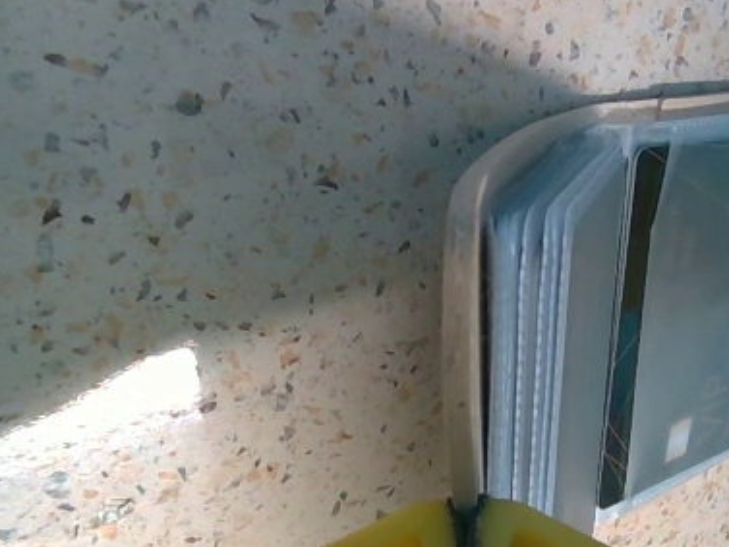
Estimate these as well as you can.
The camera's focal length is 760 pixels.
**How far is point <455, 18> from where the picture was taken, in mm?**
123 millimeters

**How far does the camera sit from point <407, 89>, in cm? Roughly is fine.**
12 centimeters

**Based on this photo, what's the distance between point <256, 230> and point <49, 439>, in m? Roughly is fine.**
0.04 meters

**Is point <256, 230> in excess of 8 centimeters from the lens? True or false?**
true

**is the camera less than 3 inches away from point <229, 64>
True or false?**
false

